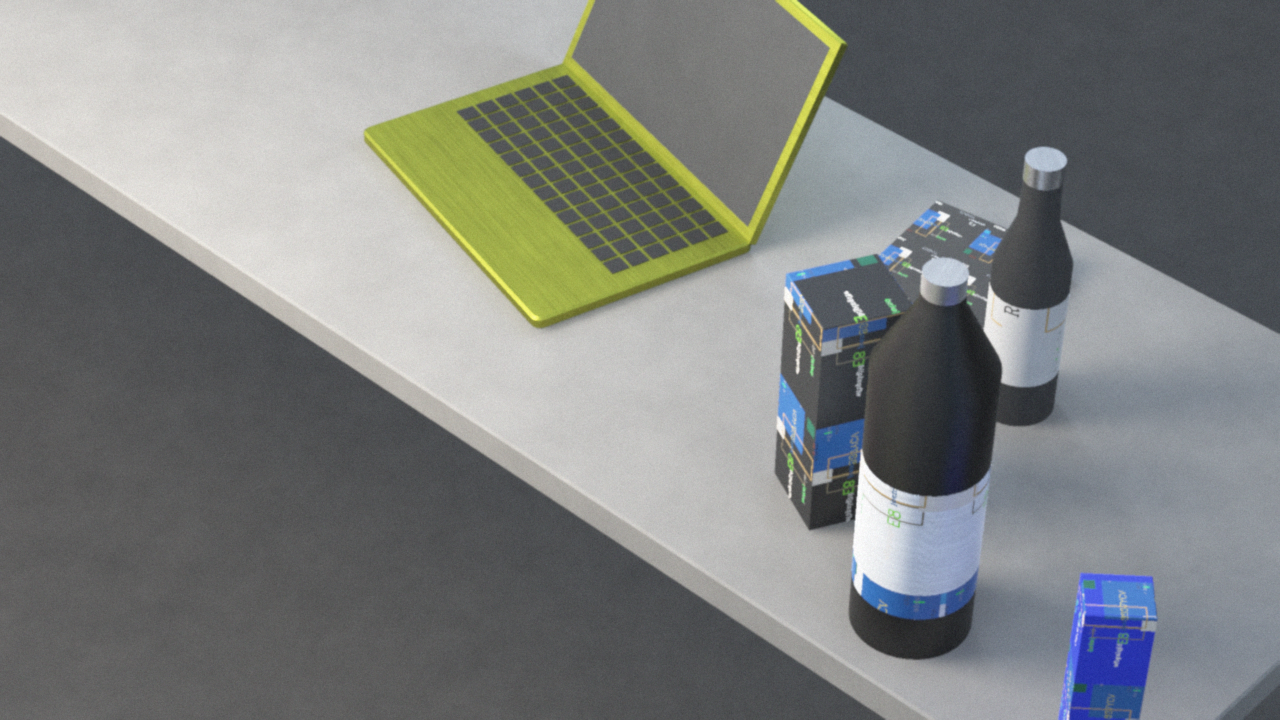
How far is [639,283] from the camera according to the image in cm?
234.5

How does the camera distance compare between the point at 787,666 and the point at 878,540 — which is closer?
the point at 878,540

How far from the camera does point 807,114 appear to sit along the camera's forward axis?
2.338 metres

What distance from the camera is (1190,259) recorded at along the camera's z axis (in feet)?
11.393

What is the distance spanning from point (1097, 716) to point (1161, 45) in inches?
81.21

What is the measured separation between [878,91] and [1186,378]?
4.927 feet

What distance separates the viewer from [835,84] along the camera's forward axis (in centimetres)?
374.4

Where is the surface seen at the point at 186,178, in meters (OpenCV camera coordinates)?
(-0.383, -0.153, 2.463)

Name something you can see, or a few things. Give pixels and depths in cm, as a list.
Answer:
- laptop (621, 149): 248.4 cm

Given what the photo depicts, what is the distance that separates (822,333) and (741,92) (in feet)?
1.416

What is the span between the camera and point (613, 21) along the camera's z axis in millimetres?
2530

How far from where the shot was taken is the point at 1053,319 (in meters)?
2.171

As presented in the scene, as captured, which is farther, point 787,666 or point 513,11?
point 787,666

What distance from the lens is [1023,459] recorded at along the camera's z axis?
7.232ft

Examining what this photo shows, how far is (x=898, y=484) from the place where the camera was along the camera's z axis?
1.943 meters

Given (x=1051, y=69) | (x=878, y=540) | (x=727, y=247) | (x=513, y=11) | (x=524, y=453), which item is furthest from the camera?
(x=1051, y=69)

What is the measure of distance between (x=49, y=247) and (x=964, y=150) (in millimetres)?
1128

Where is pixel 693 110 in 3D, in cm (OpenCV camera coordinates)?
(4.5, -20.9, 244.5)
